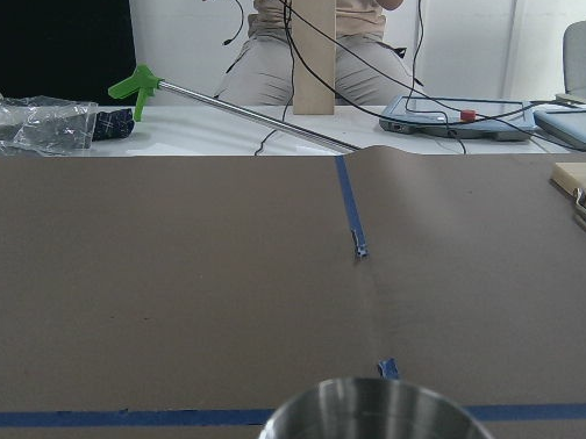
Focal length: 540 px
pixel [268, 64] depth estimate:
149.4 cm.
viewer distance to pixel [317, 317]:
34.0 cm.
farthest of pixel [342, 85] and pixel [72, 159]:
Pixel [342, 85].
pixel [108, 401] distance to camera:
27.8 cm.
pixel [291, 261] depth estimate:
40.3 cm.
